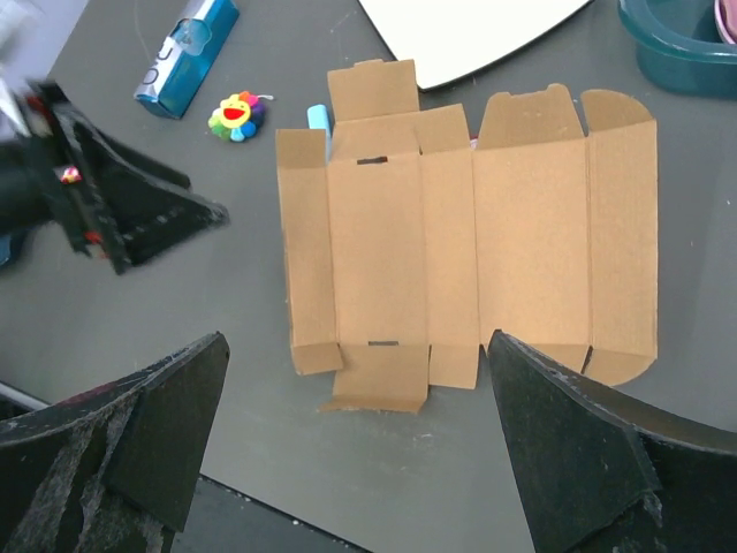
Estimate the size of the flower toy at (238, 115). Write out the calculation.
Physical span ≈ 6.7 cm
Edge pixels: (226, 140), (249, 94)
Apparent span = sqrt((249 - 226)^2 + (140 - 94)^2) = 51 px
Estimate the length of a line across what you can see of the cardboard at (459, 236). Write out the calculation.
Physical span ≈ 31.8 cm
Edge pixels: (283, 236), (656, 236)
Apparent span = 656 - 283 = 373 px
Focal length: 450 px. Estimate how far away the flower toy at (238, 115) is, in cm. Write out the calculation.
Depth = focal length * physical span / apparent span = 450 * 6.7 / 51 = 59.1 cm
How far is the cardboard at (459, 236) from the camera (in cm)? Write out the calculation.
Depth = focal length * physical span / apparent span = 450 * 31.8 / 373 = 38.4 cm
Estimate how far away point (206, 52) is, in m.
0.61
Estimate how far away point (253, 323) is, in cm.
48.5
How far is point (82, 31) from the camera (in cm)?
72.7
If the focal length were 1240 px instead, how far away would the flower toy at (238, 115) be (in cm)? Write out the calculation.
Depth = focal length * physical span / apparent span = 1240 * 6.7 / 51 = 162.9 cm
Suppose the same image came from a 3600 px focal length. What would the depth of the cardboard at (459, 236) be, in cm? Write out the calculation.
Depth = focal length * physical span / apparent span = 3600 * 31.8 / 373 = 306.9 cm
